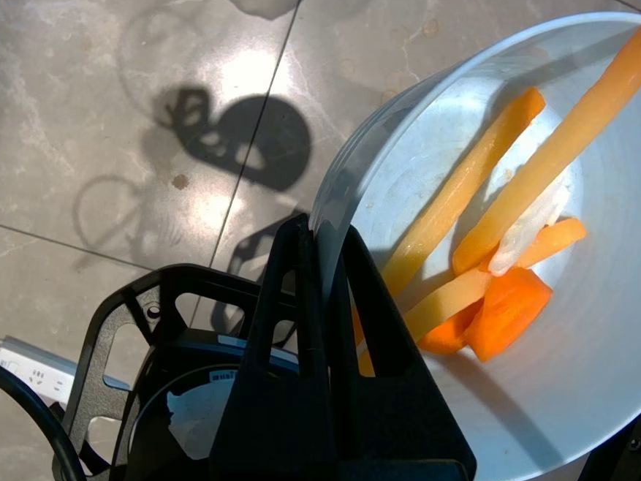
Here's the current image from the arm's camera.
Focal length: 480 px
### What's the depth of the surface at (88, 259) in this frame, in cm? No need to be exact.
around 69 cm

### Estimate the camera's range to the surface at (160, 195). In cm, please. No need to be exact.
around 68 cm

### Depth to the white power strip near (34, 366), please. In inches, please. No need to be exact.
around 27 in

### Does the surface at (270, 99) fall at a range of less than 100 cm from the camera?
yep

